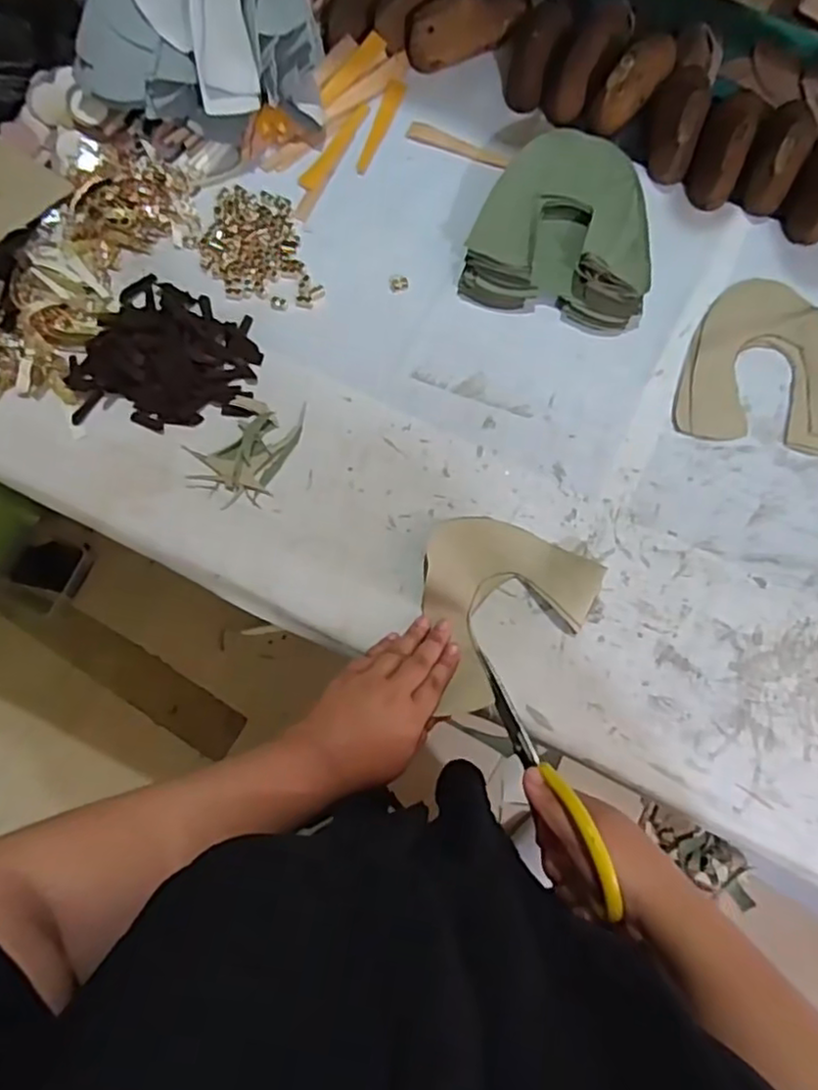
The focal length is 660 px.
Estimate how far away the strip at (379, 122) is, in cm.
69.8
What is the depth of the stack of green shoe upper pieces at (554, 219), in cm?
63.8
